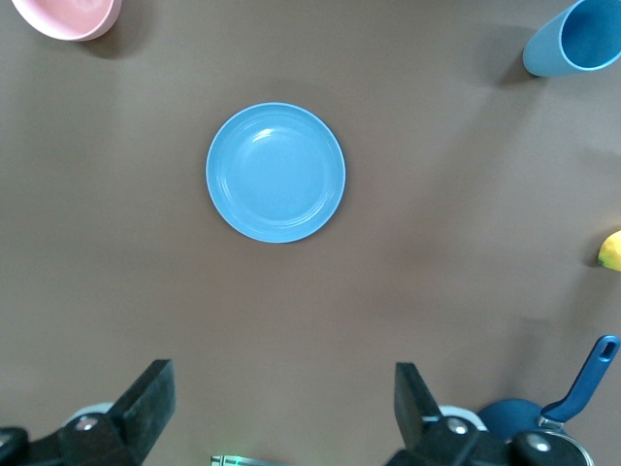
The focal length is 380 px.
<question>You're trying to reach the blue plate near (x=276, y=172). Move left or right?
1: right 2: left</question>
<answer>2: left</answer>
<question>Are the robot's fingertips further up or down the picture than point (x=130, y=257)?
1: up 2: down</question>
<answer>2: down</answer>
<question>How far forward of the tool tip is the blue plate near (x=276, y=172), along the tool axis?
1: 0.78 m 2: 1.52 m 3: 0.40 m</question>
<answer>3: 0.40 m</answer>
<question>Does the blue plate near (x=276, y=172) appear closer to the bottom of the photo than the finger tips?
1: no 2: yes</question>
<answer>1: no</answer>
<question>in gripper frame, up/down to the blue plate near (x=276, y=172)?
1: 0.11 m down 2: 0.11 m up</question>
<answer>2: 0.11 m up</answer>
